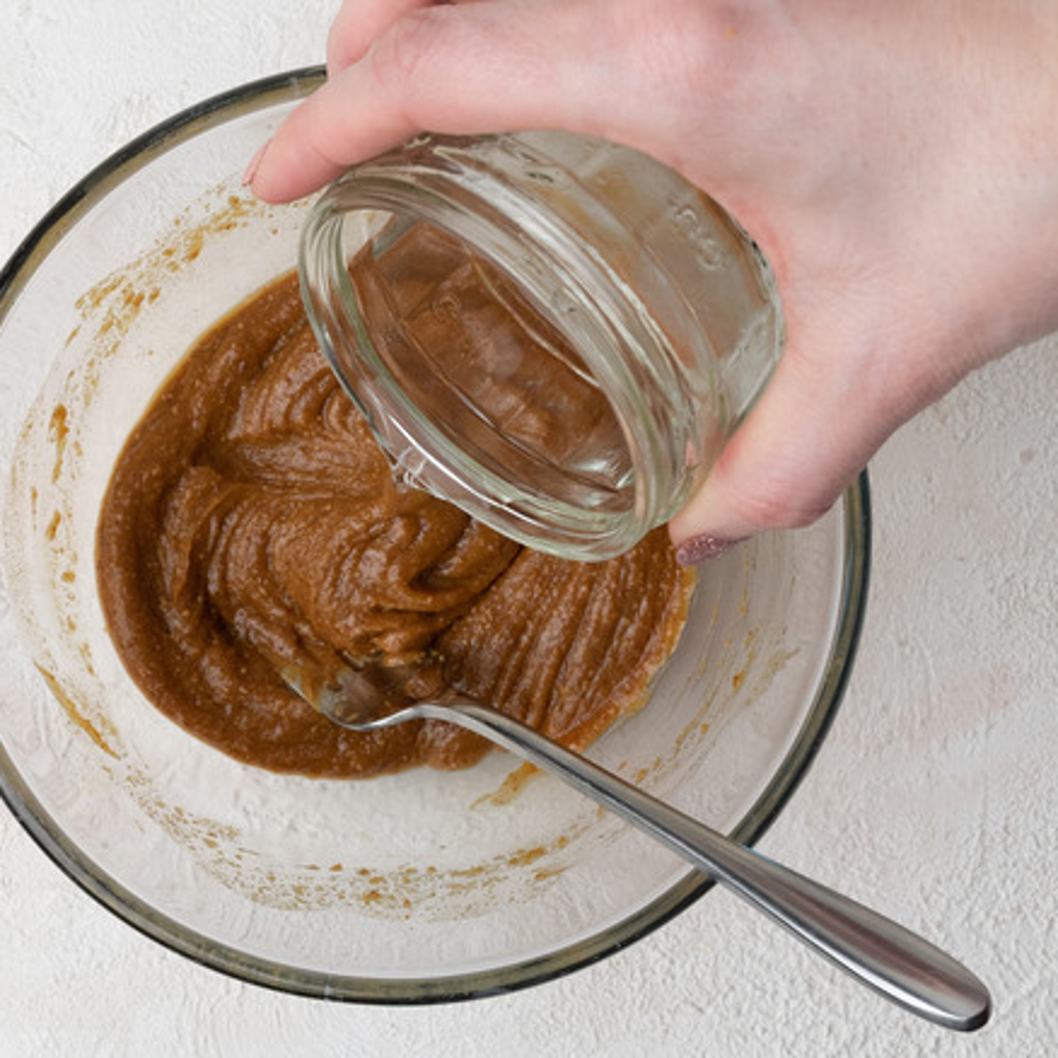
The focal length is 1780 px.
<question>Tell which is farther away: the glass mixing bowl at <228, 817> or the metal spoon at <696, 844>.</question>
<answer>The glass mixing bowl.</answer>
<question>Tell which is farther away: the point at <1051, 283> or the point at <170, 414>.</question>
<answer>The point at <170, 414>.</answer>
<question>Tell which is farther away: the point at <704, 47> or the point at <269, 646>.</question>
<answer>The point at <269, 646>.</answer>
